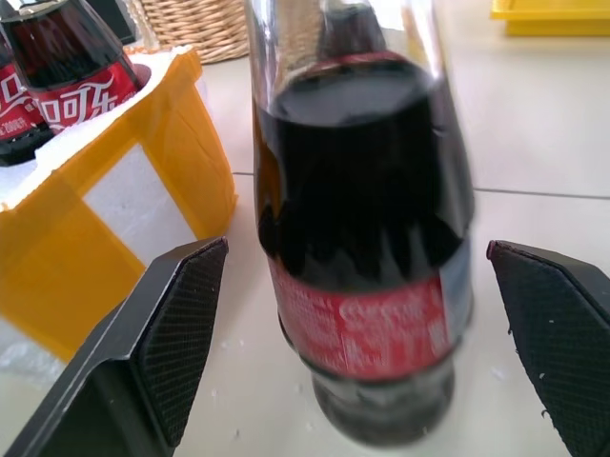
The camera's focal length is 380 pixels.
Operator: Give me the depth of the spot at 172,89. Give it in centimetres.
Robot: 17.9 centimeters.
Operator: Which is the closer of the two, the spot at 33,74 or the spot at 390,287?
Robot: The spot at 390,287.
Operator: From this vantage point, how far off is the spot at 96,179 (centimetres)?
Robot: 14.8 centimeters.
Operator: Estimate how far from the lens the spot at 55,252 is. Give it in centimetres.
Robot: 13.7 centimeters.
